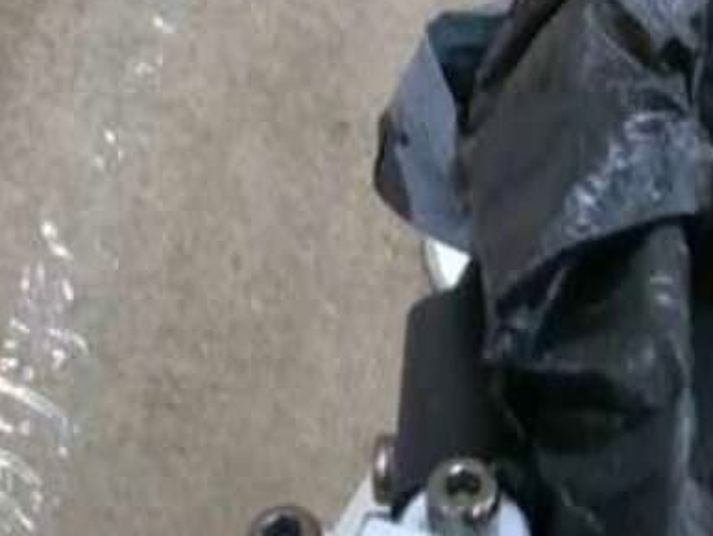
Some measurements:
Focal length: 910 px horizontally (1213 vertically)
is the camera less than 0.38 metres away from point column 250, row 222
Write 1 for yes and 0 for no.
0
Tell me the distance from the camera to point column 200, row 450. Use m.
0.500 metres
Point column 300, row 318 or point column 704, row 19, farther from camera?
point column 300, row 318
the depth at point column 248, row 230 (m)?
0.570 metres
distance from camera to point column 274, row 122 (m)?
0.613 metres
